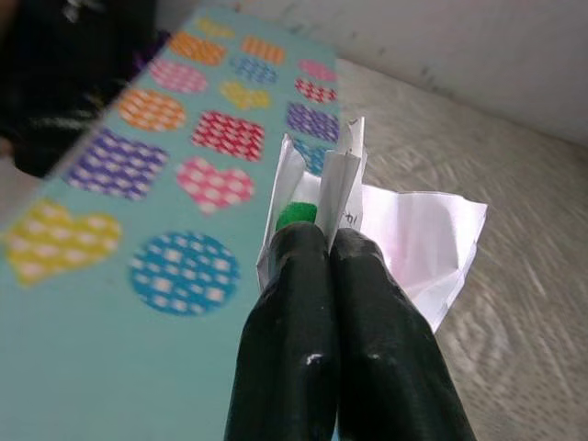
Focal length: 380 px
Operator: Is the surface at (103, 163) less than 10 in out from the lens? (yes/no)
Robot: no
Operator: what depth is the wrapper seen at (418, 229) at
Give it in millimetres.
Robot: 131
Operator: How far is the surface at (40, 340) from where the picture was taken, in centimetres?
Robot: 35.9
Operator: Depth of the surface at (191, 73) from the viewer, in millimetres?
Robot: 841
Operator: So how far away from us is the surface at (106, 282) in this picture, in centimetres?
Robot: 42.3
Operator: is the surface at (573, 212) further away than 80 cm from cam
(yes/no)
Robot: yes
